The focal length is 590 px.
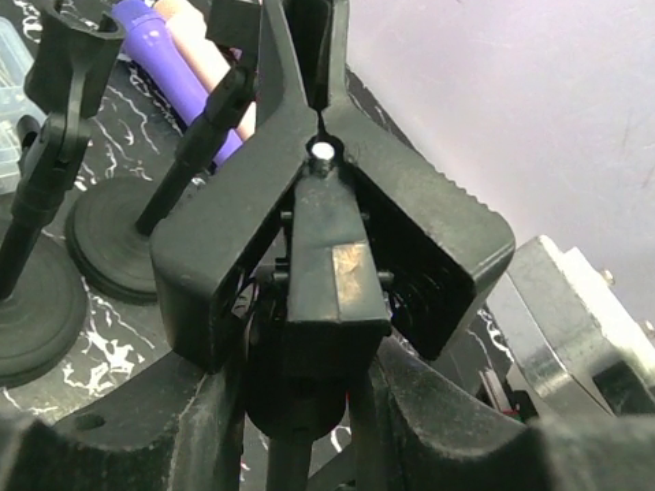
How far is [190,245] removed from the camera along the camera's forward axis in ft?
0.261

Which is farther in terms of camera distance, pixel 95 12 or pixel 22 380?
pixel 95 12

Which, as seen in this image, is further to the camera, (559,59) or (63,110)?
(559,59)

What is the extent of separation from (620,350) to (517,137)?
0.643 m

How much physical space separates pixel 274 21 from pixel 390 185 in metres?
0.041

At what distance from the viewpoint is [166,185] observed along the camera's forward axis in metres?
0.407

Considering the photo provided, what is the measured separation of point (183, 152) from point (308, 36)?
0.907ft

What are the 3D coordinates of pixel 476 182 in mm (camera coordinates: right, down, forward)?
(196, -83, 786)

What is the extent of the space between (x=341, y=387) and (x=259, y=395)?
0.016 metres

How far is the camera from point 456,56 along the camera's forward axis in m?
0.742

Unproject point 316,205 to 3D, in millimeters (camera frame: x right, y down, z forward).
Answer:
(-2, -6, 91)

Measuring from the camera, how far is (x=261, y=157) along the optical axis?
0.092 m

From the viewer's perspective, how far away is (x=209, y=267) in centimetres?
7.8

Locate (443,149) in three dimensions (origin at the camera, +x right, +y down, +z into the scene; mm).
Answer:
(155, -128, 795)

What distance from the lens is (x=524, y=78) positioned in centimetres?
70.5

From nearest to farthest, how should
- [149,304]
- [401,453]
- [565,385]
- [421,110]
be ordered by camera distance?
[401,453]
[565,385]
[149,304]
[421,110]

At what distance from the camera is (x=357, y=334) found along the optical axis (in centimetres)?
8.5

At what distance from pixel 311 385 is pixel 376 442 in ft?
0.080

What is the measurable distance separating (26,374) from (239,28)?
0.247 m

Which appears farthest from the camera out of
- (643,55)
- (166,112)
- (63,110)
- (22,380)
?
(643,55)

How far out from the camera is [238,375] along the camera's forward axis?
0.107 m

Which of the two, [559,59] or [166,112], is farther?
[559,59]

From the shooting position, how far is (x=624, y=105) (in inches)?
25.75
